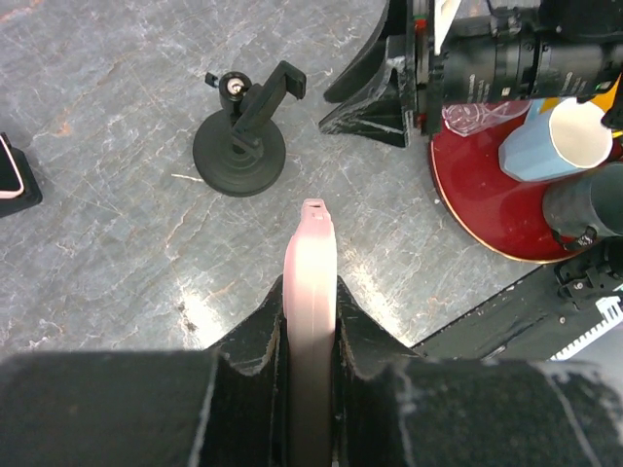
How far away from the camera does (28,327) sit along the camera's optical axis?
0.422 metres

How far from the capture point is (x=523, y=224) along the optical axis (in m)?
0.529

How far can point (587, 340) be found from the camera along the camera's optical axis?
0.534 meters

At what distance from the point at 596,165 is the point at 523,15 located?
1.067 feet

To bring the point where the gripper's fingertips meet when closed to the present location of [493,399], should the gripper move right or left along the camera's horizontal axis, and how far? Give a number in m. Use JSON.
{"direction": "right", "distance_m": 0.017}

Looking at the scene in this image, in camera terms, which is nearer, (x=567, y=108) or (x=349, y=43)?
(x=567, y=108)

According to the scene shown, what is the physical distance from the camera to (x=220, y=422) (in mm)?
43

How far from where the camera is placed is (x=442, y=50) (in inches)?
9.53

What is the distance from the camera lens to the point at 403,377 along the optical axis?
3.5cm

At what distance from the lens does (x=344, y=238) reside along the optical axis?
49.1cm

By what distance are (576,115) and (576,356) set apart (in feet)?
1.087

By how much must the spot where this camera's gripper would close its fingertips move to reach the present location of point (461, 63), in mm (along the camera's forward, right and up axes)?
(98, 96, 130)

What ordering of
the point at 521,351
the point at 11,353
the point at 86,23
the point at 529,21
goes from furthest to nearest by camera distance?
the point at 521,351 > the point at 86,23 > the point at 11,353 > the point at 529,21

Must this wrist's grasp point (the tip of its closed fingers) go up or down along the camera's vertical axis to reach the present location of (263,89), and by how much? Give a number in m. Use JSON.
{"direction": "up", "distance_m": 0.132}

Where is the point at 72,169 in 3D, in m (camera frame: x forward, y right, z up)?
(0.444, -0.287, 0.076)

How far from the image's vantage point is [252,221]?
0.474 metres

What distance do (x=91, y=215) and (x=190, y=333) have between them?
0.180m

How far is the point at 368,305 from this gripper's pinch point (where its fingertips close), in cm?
35.3

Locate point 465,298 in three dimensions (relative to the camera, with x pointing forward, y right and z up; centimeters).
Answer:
(51.2, 20.0, -8.5)

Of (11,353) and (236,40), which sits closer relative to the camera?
(11,353)

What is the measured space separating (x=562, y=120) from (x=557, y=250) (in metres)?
0.191

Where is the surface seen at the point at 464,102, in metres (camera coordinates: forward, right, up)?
(0.270, 0.105, 0.094)

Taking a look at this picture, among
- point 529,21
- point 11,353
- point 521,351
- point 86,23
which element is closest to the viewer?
point 529,21

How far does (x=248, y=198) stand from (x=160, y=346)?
204mm

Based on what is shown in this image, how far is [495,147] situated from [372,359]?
541 mm

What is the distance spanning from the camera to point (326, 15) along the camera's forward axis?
1.687ft

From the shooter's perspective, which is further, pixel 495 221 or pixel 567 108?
pixel 495 221
